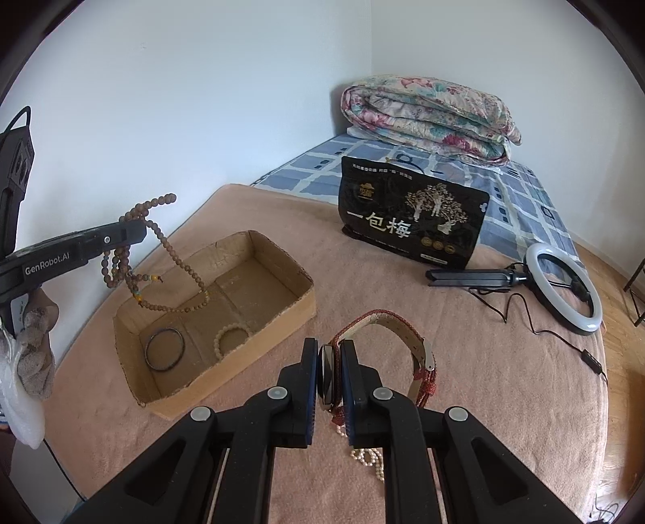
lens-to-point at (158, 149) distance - 0.370 m.
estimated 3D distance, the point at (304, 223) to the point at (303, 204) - 0.066 m.
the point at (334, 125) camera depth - 0.950 m.
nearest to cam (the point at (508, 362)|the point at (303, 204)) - The point at (508, 362).
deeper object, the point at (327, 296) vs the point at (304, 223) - The point at (304, 223).
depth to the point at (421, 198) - 0.334 m.
